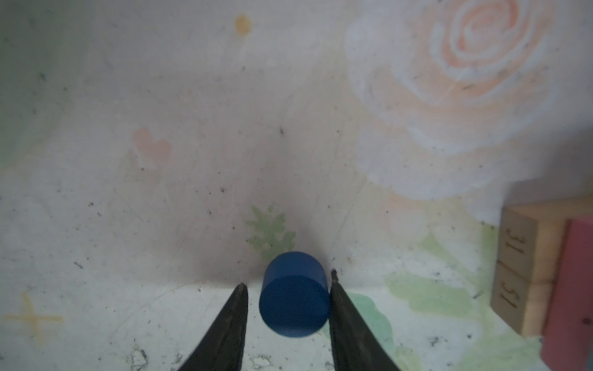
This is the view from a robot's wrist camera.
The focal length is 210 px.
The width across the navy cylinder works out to 2.8 cm.
